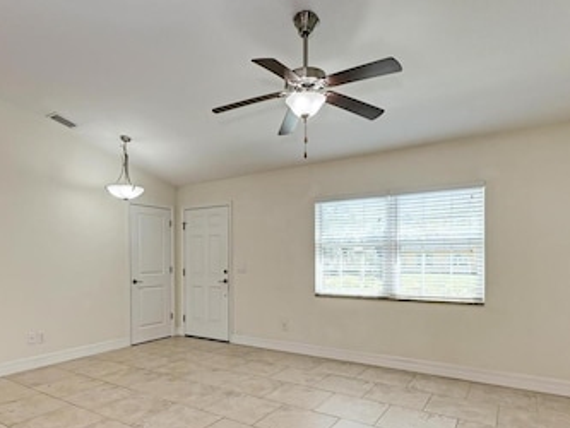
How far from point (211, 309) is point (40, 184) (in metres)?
2.97

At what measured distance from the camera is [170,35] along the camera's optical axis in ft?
9.98

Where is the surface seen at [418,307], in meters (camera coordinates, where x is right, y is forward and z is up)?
(1.45, 4.46, -1.07)

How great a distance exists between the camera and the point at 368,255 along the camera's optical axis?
485 cm

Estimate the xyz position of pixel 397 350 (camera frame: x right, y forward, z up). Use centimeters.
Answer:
(126, 450, -158)

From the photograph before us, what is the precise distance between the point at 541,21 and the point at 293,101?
161 cm

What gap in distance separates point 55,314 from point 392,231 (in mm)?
4194

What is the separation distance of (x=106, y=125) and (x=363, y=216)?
127 inches

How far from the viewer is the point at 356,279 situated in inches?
193

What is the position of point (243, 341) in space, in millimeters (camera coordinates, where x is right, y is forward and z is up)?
(-639, 5660, -1919)

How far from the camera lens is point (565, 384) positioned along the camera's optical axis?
3.72 metres

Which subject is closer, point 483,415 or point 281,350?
point 483,415

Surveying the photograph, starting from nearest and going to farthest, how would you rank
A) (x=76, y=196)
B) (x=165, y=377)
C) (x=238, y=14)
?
(x=238, y=14) < (x=165, y=377) < (x=76, y=196)

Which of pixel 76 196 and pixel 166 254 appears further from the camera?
pixel 166 254

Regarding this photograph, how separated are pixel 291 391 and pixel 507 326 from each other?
2232mm

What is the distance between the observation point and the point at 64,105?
423 cm

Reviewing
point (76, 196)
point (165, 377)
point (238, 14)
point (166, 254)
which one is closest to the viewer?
point (238, 14)

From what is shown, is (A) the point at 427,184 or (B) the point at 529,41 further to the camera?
(A) the point at 427,184

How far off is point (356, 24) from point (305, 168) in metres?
2.69

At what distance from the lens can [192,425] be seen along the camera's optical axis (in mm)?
2863

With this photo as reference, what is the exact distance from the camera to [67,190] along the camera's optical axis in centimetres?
483

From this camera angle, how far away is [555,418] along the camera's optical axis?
10.4ft

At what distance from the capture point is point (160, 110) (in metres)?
4.15
